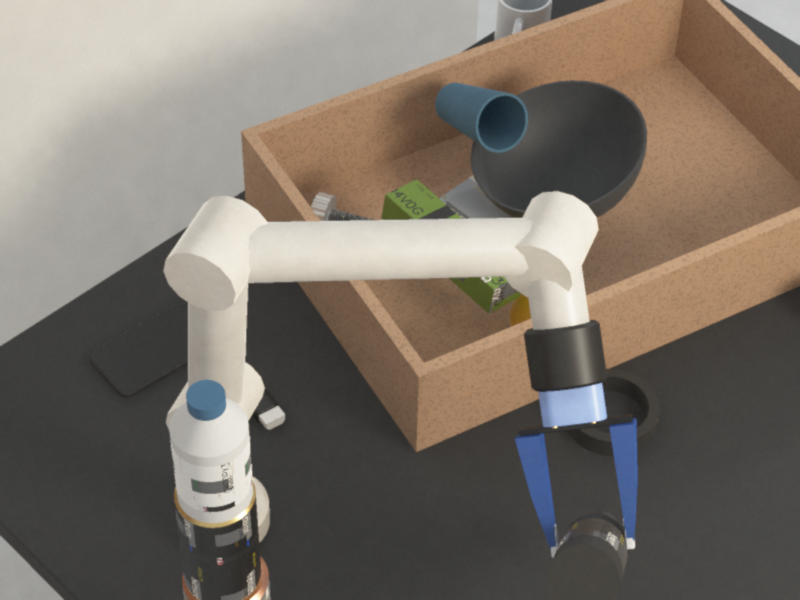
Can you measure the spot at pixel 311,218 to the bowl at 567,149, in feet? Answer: 1.1 feet
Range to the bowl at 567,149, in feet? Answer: 7.1 feet
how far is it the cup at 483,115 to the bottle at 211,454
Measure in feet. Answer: 2.6 feet
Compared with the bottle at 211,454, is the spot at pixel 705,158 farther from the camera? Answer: yes
